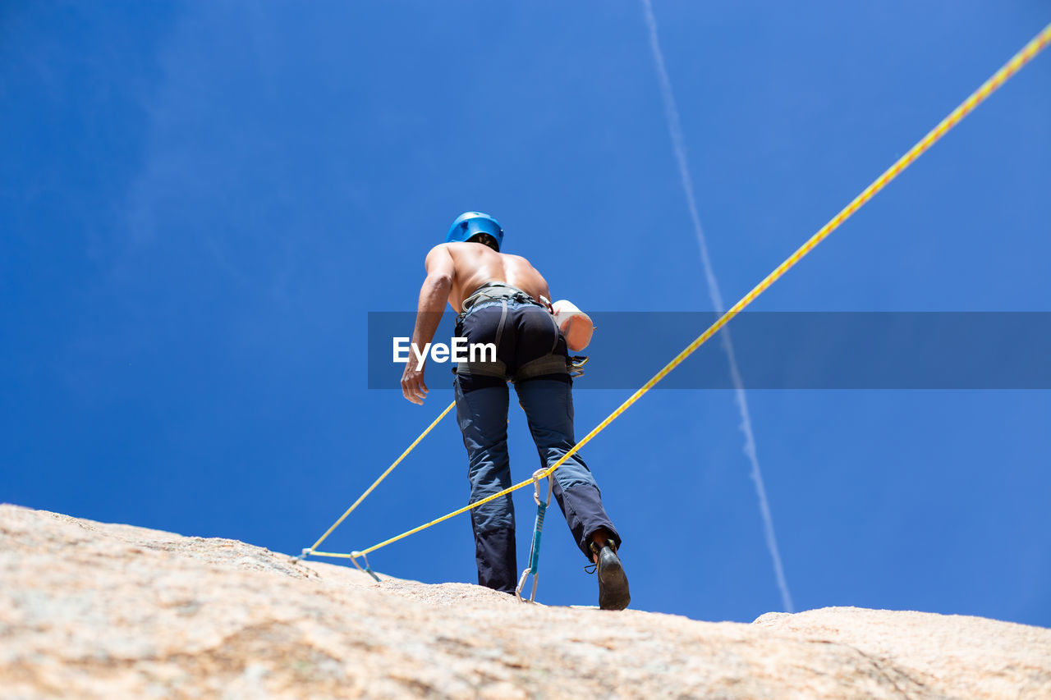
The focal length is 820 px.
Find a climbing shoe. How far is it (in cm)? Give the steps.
Position in the image: (611, 578)
Edge pixels: (607, 540), (617, 609)
Apparent span = √((617 - 607)² + (609 - 540)²) = 70 px
Physical span ≈ 22.9 cm
Depth = focal length · physical span / apparent span = 820 · 22.9 / 70 = 268.3 cm
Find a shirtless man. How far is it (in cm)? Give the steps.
Position in the image: (484, 397)
Edge pixels: (458, 217), (603, 609)
Apparent span = √((603 - 458)² + (609 - 217)²) = 418 px
Physical span ≈ 169.4 cm
Depth = focal length · physical span / apparent span = 820 · 169.4 / 418 = 332.3 cm
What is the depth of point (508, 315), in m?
3.329
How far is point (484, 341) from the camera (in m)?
3.303
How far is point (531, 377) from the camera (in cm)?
336.3
